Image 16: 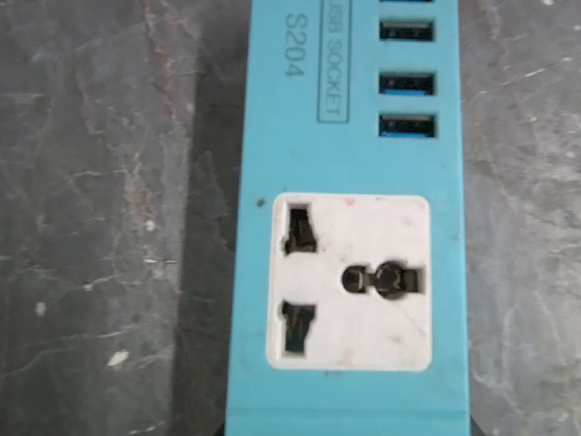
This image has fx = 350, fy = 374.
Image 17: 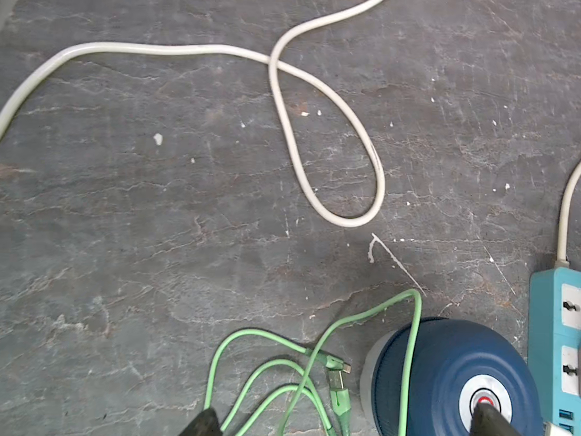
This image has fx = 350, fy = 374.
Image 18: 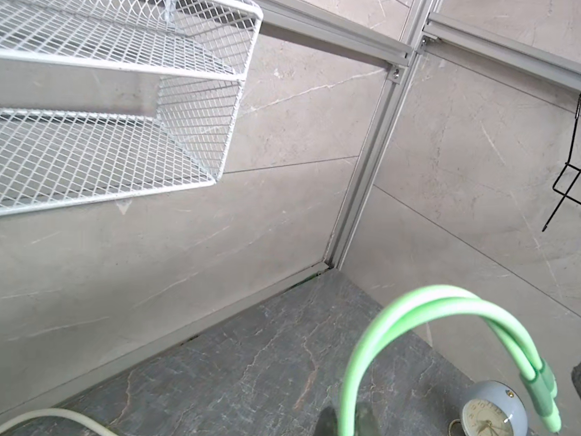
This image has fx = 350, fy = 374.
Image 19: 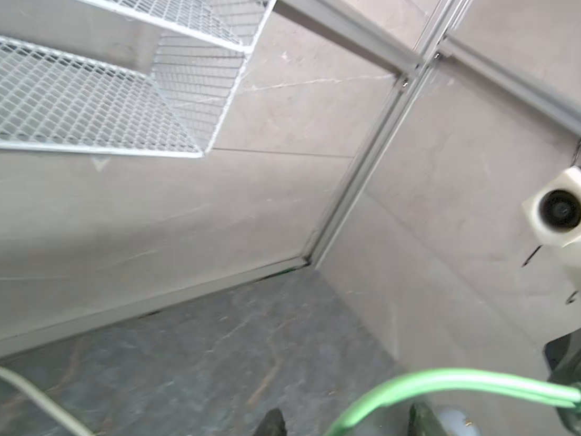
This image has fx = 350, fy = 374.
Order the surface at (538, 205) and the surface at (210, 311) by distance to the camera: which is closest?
the surface at (538, 205)

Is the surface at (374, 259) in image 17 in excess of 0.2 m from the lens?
yes

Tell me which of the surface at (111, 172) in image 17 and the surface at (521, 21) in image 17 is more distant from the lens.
the surface at (521, 21) in image 17

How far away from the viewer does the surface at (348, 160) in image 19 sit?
0.669 m

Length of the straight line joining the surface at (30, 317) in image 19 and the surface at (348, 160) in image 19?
0.502 m

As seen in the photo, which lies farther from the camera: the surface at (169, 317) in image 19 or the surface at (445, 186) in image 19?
the surface at (445, 186) in image 19

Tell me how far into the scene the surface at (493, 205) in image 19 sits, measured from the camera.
0.541 m

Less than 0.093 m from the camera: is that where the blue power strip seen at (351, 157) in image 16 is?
yes

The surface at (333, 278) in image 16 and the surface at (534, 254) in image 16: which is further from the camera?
the surface at (534, 254) in image 16

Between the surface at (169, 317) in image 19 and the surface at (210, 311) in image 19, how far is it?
0.058 m

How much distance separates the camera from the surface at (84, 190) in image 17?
0.307 m

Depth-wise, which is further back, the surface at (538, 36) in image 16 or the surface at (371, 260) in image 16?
the surface at (538, 36) in image 16

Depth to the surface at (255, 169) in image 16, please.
0.074 m

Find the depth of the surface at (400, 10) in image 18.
0.547 m

